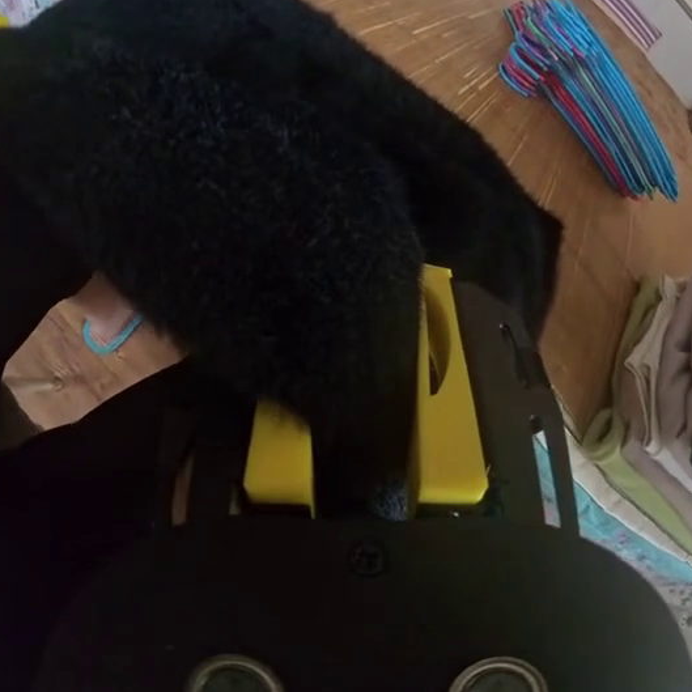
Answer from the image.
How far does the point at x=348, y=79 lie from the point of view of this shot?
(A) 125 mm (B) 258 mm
B
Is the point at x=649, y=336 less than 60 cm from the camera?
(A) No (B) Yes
B
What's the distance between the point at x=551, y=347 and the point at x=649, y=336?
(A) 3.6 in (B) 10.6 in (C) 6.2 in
C
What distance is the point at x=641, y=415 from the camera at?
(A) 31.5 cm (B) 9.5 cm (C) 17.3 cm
A
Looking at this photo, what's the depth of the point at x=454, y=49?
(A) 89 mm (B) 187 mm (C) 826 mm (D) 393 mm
D
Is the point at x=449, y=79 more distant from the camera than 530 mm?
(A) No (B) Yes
A
